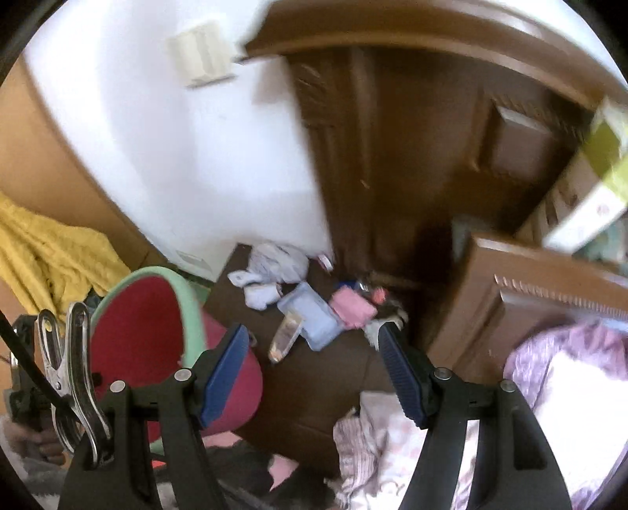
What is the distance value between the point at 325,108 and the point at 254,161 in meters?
0.190

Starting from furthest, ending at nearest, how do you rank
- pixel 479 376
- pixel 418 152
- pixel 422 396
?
pixel 479 376, pixel 418 152, pixel 422 396

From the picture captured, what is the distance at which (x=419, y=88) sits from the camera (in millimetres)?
157

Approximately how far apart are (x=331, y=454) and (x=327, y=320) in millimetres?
255

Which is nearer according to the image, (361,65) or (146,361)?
(361,65)

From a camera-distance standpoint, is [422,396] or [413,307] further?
[413,307]

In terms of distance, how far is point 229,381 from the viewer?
84mm

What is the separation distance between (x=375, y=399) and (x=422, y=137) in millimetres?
372

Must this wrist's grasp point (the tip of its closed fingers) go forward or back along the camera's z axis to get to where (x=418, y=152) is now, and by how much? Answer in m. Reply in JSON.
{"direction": "forward", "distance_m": 0.088}

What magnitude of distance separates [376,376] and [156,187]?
687 millimetres

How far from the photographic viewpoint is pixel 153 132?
352 millimetres

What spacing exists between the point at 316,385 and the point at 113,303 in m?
0.377

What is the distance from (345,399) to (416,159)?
15.18 inches

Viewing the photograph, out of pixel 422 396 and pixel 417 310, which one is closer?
pixel 422 396

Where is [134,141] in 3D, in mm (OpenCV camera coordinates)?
(-410, -276, 386)

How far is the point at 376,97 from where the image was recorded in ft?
0.596

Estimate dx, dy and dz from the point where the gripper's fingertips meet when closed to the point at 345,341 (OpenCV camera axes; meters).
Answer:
(0.058, 0.109, 0.296)

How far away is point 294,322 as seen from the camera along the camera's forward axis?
439mm

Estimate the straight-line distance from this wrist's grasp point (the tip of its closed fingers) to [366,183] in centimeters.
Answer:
21.3

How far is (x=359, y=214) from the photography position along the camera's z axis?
0.334 metres

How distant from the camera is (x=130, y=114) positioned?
12.30 inches

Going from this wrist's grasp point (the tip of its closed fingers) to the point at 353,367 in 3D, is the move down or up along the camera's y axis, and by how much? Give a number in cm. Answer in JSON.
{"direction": "down", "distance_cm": 15.2}

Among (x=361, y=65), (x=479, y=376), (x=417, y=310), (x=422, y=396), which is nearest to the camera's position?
(x=422, y=396)

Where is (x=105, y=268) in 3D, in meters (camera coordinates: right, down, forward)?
(-0.753, 0.021, 0.633)

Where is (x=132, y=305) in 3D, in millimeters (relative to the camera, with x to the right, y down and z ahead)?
(-298, 72, 312)

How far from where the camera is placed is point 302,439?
0.343 metres

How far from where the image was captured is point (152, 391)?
62mm
